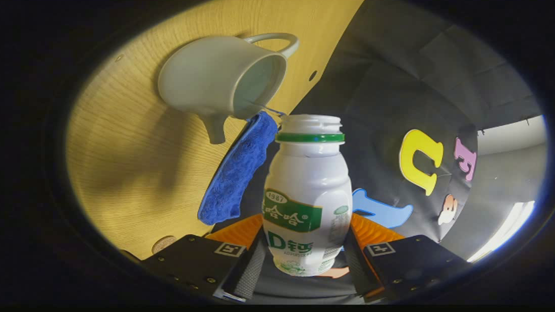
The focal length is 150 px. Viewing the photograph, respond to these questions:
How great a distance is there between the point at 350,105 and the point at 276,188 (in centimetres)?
65.8

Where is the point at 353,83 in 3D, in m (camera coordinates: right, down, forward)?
(0.334, -0.385, 0.553)

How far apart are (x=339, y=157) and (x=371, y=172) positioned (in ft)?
1.740

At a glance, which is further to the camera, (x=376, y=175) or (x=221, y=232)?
(x=376, y=175)

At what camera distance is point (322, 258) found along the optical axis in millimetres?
89

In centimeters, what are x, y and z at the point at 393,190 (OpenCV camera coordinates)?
(48.6, 16.0, 48.5)

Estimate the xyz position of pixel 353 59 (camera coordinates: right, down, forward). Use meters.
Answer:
(0.342, -0.541, 0.505)

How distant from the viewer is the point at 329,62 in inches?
21.51

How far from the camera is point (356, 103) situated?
0.576 meters

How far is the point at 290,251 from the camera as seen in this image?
8.8 centimetres

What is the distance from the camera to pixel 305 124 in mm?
80

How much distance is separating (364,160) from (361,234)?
0.507 metres

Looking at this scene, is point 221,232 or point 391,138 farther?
point 391,138

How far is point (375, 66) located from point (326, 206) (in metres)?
0.799

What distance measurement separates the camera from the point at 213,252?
0.204 ft

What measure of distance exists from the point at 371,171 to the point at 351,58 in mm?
611

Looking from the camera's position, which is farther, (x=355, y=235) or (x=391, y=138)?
(x=391, y=138)

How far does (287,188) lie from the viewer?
80 mm

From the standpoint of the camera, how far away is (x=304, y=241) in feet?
0.265

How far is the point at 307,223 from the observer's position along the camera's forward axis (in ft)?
0.254
